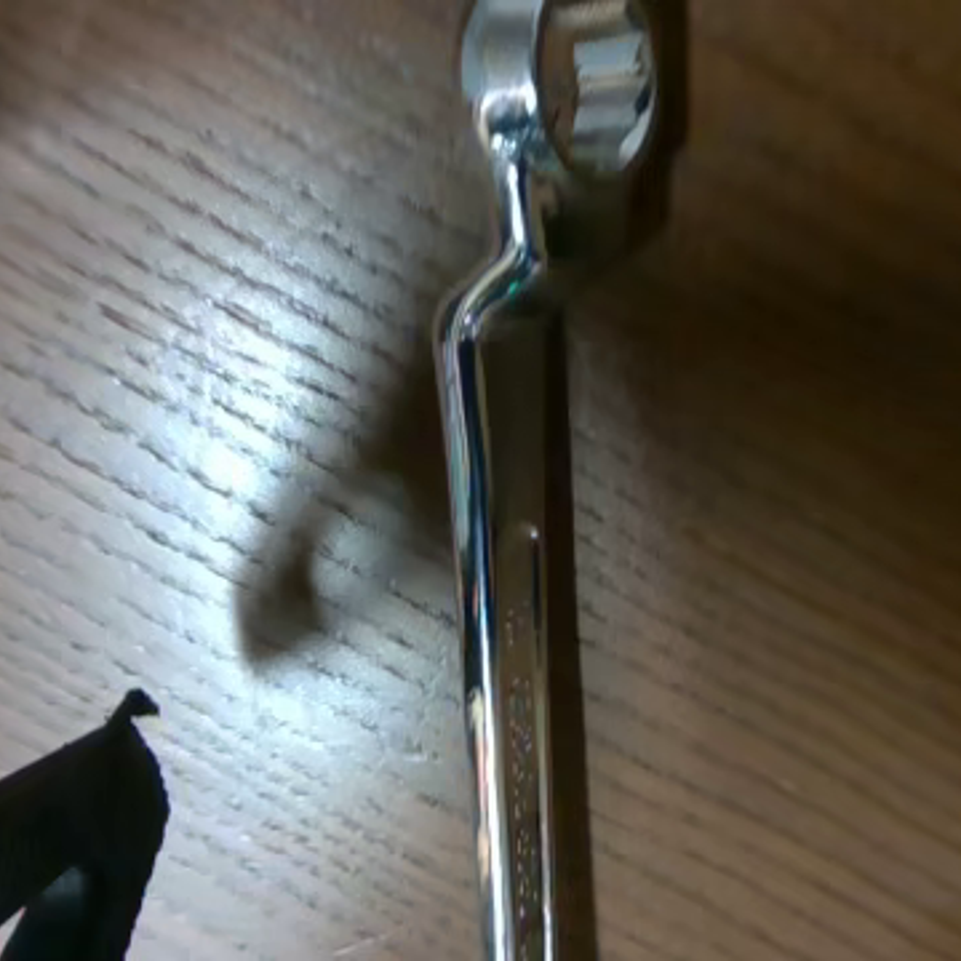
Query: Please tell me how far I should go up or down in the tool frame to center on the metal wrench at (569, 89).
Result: The gripper should go 71 millimeters up.
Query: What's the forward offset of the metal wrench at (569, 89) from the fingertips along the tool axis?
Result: Still 14 millimeters.
